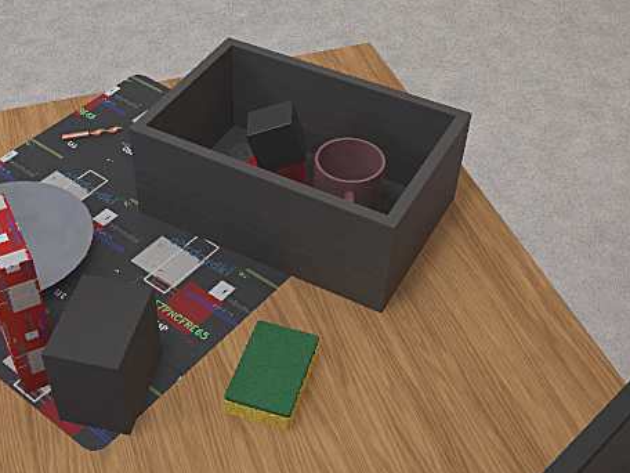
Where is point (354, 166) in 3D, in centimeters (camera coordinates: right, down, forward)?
(4.3, -7.6, 97.7)

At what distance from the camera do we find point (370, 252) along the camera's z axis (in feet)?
2.80

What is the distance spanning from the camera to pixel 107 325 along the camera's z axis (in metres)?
0.75

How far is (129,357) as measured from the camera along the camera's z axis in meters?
0.74

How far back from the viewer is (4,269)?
70.0 cm

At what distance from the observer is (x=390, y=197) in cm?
102.4

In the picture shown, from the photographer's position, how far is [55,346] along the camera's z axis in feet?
2.39

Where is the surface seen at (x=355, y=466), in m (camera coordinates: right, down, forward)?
(0.035, 0.201, 0.777)

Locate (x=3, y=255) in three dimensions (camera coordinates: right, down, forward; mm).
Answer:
(-256, 15, 709)

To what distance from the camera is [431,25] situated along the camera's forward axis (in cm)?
275.7

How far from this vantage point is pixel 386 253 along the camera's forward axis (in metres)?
0.84

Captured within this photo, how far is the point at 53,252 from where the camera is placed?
93.7 cm

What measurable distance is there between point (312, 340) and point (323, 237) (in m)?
0.10

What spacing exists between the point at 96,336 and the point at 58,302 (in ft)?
0.57
